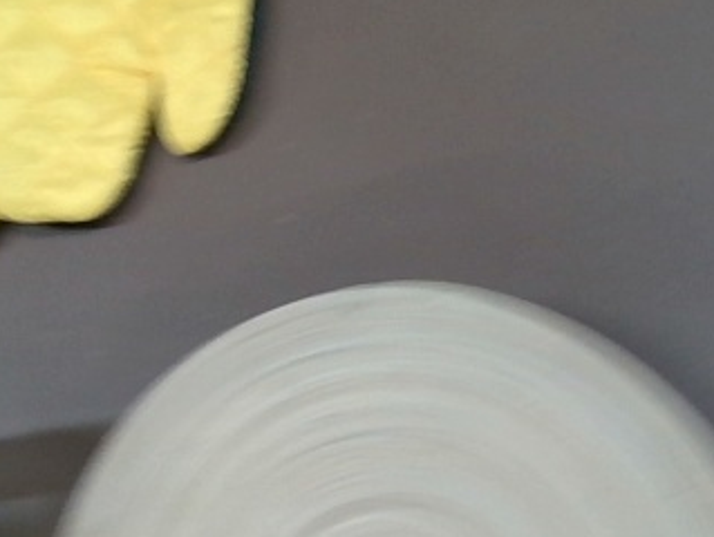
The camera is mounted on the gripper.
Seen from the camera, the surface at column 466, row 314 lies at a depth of 35.0 cm.
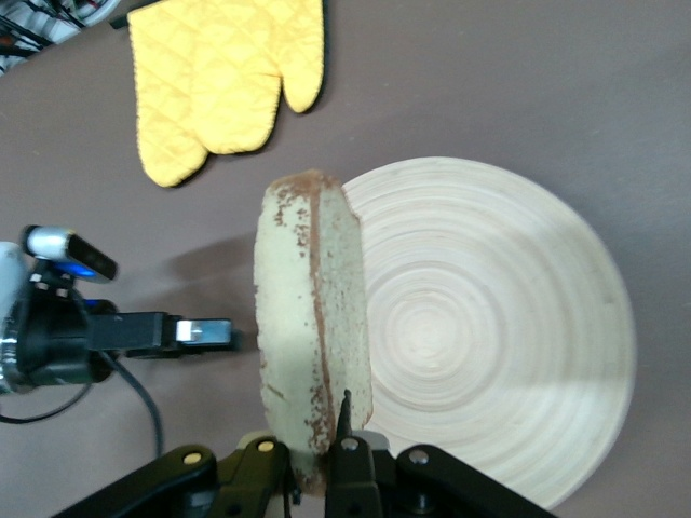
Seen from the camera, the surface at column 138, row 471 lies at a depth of 10.5 cm.
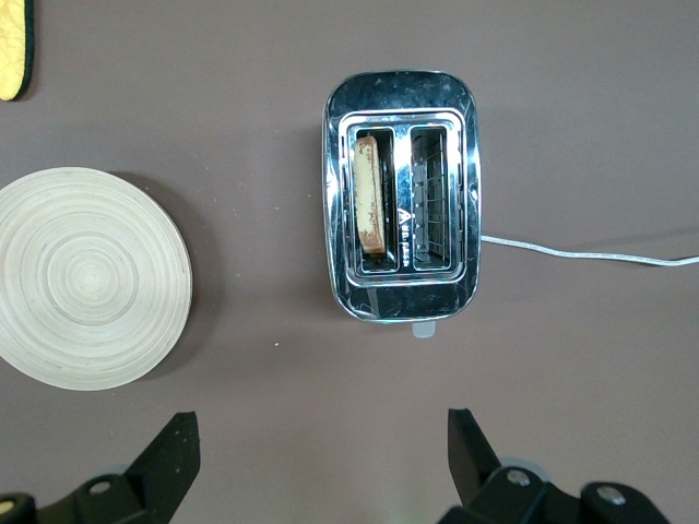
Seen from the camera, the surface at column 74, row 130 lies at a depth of 57.4 cm.
